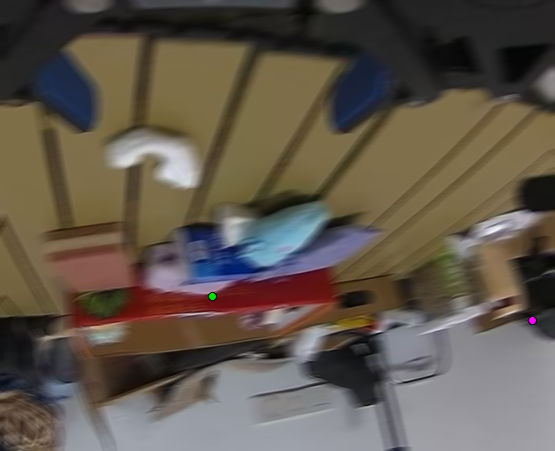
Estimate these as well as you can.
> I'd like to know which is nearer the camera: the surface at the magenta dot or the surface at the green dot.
Going with the surface at the green dot.
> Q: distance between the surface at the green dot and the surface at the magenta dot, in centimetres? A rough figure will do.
I'd say 156 cm.
